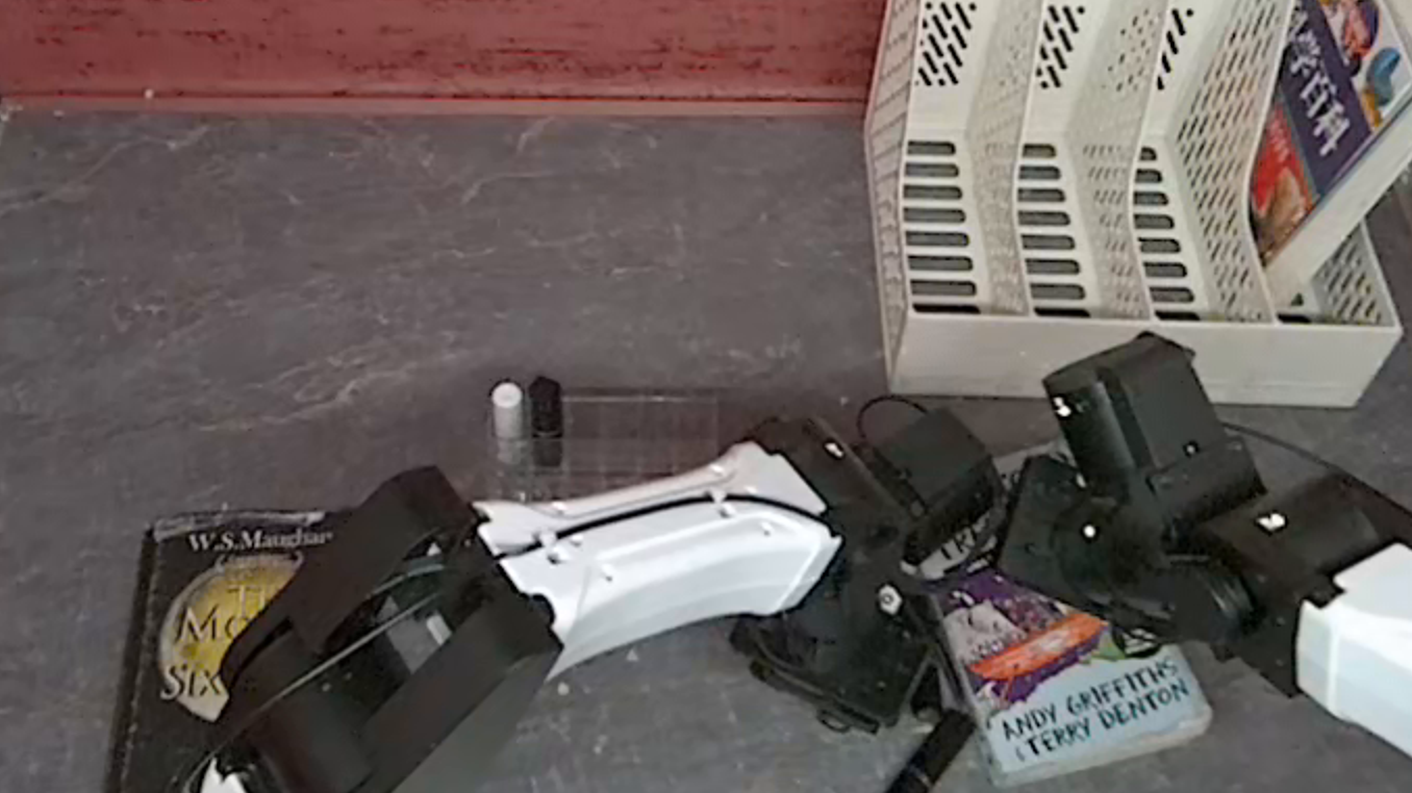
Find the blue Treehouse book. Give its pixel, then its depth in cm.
(1054, 687), 90.1 cm
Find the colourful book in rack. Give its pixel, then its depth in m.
(1356, 63), 0.970 m
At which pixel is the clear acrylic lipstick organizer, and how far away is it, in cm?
(607, 448), 101.2 cm
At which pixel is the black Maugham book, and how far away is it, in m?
(188, 577), 0.948 m
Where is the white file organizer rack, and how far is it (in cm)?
(1065, 80), 117.7 cm
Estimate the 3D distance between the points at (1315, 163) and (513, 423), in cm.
56.1
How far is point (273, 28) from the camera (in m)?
1.22
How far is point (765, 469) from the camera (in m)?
0.67
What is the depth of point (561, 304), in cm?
111.4
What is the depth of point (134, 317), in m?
1.10
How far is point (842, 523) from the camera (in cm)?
66.0
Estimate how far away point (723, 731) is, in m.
0.91
